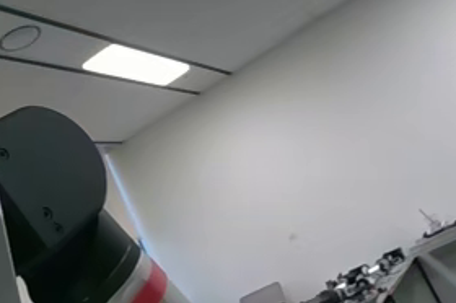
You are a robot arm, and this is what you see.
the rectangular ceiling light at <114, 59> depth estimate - 4.345 metres
